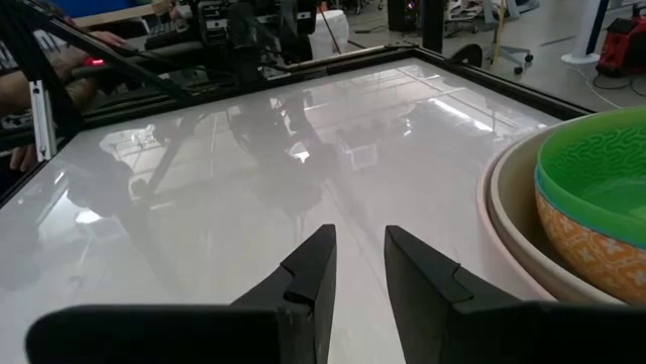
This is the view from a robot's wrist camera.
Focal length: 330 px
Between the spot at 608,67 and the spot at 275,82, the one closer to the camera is the spot at 275,82.
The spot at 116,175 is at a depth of 47.2 centimeters.
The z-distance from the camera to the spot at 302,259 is 7.8 centimeters.
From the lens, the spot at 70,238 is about 36.5 centimeters away.
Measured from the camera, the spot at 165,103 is 68.1 centimeters away.
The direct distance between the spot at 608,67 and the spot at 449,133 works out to 293.7 centimeters.
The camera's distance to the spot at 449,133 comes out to 43.0 centimeters.
